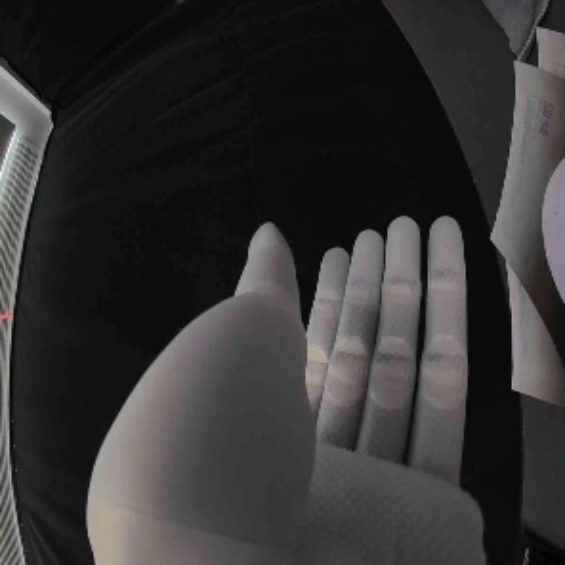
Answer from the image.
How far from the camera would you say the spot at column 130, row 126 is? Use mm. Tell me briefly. 864 millimeters.
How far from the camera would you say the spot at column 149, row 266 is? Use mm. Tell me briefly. 692 millimeters.
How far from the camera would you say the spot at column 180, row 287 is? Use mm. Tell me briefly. 652 millimeters.
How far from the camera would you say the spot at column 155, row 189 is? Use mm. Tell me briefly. 752 millimeters.
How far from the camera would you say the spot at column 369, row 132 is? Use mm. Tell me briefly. 640 millimeters.
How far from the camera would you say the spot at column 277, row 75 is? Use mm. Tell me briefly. 749 millimeters.
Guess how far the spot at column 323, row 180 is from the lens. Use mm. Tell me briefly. I'd say 634 millimeters.
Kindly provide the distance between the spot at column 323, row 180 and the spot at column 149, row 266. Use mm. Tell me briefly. Roughly 520 millimeters in a straight line.
